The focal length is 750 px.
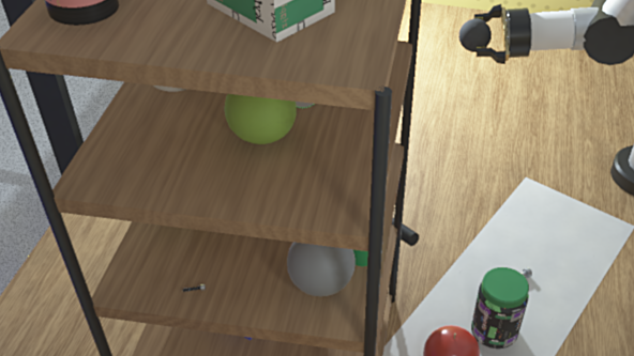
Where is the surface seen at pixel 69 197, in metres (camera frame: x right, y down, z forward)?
(-0.209, 0.017, 0.652)

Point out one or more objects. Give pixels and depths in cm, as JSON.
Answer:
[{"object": "ball", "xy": [320, 267], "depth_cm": 70.8}, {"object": "jar", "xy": [500, 307], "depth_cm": 100.2}]

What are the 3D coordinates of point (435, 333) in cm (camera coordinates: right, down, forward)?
(16.3, 21.4, 101.4)

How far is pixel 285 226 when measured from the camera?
2.041 feet

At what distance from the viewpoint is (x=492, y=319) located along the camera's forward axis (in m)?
1.02

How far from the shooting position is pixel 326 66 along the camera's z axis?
0.53 m

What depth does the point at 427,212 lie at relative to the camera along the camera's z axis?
4.191 feet

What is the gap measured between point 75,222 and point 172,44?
79.6 cm

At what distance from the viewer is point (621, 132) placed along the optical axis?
4.700ft

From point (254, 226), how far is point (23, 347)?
62.3 cm

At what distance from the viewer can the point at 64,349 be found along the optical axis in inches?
42.83

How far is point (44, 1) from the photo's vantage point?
0.60 meters

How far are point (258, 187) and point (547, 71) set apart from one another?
1109 millimetres

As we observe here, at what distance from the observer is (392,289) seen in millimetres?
1111
